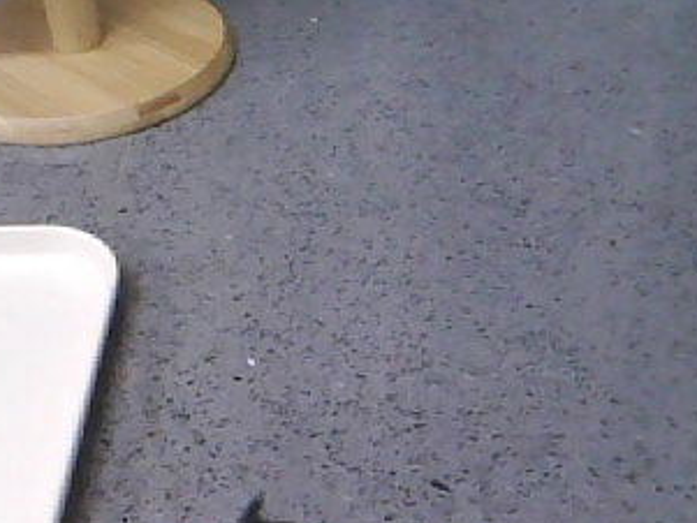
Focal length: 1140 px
- For this image, determine the depth of the spot at pixel (193, 234). Measure in cm.
- 44.1 cm.
- Could you check which is nearer to the camera, the spot at pixel (649, 165) or the spot at pixel (436, 329)?
- The spot at pixel (436, 329).
- Work out how far the spot at pixel (413, 457) is from the camera's viewpoint. Measure in cm.
- 35.0 cm.
- Checking: how far is the spot at pixel (126, 214) from the spot at pixel (193, 234) in cm?
- 3.3 cm.
- Give me the depth of the spot at pixel (350, 498). Measure in cm.
- 33.7 cm.
- i need the depth for the spot at pixel (325, 204)
Measure in cm.
- 45.5 cm.
- the depth at the spot at pixel (126, 214) in cm?
- 45.3 cm.
- Determine the distance from the spot at pixel (413, 457) to the spot at pixel (325, 204). Measure in cm.
- 13.6 cm.
